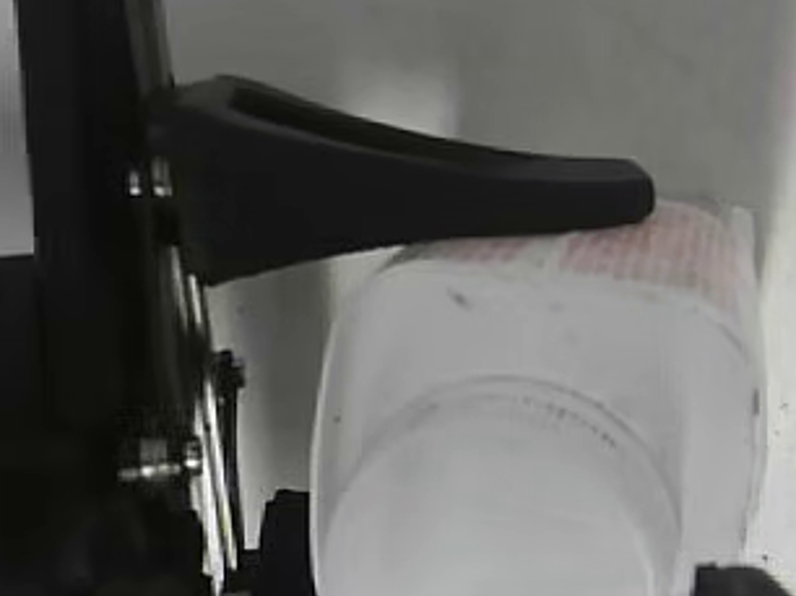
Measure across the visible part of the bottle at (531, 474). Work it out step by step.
True span ≈ 5.5 cm
Endpoints: (313, 482), (760, 466)
Apparent span = √((760 − 313)² + (482 − 466)²) = 447 px
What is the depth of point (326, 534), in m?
0.136
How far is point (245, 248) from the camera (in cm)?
17.5
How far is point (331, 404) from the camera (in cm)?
16.1
